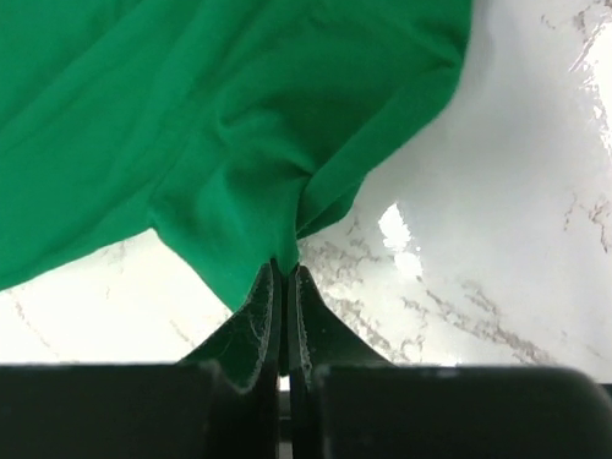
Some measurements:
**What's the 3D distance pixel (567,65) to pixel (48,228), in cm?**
28.7

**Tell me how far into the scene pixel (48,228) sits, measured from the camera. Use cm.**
29.3

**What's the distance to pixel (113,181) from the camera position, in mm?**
254

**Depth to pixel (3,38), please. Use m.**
0.245

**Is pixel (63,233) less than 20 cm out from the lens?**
No

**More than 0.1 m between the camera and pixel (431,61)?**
Yes

